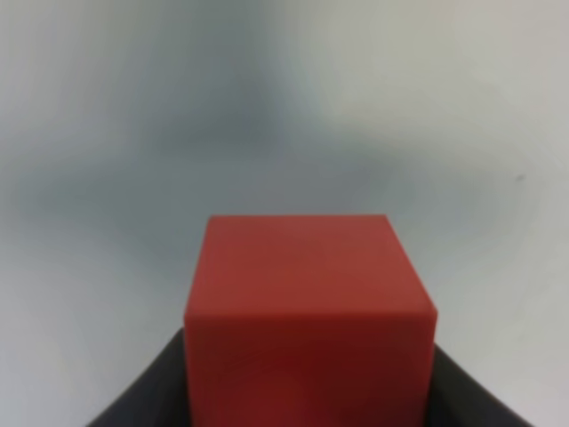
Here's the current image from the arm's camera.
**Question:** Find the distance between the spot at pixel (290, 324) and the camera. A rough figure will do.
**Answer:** 86 mm.

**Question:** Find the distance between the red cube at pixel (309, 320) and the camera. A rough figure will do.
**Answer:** 86 mm.

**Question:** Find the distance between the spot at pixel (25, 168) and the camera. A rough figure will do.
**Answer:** 167 mm.

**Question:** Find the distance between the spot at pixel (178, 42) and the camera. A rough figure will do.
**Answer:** 154 mm.

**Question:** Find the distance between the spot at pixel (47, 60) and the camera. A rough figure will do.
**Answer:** 155 mm.

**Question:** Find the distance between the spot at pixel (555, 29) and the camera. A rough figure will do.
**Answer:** 154 mm.

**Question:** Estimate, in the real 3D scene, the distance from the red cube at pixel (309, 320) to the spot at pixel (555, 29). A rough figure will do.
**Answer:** 121 mm.

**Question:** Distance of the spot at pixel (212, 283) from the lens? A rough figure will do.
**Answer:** 93 mm.

